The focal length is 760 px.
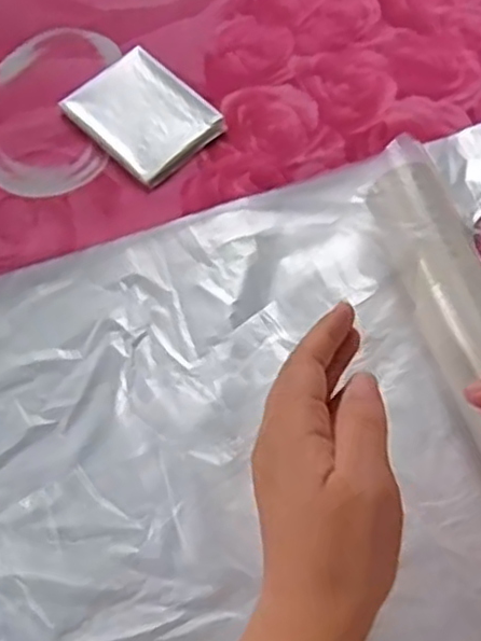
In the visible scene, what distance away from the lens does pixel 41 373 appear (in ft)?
1.325

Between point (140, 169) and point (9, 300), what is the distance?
0.349 feet

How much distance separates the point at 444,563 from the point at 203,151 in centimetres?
26.6

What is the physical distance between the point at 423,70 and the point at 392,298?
16.8 centimetres

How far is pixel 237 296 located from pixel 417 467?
0.426 ft

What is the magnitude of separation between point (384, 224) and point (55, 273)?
0.184 metres

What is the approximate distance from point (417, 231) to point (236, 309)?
10.3 cm

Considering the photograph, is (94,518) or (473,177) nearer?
(94,518)

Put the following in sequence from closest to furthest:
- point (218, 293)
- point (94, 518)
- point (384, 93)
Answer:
point (94, 518) → point (218, 293) → point (384, 93)

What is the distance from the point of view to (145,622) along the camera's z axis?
35.0 centimetres

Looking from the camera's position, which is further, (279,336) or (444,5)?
(444,5)

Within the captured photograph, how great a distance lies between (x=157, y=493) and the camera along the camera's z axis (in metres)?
0.371

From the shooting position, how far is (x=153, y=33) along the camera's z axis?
501 millimetres

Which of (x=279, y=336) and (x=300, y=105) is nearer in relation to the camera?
(x=279, y=336)

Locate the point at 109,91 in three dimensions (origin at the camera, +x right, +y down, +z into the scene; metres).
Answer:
(-0.080, -0.140, 0.471)

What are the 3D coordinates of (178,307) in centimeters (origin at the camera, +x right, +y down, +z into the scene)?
(-3.4, -0.7, 41.4)

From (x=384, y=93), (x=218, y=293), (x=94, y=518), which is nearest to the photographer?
(x=94, y=518)

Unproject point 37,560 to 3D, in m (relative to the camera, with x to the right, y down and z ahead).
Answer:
(-0.097, 0.115, 0.362)

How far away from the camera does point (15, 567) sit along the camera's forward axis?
1.182 ft

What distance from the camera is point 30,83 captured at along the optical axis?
0.490 meters

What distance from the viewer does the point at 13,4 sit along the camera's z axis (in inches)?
20.25

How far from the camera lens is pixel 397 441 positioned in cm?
38.0

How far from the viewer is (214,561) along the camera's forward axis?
35.8 centimetres
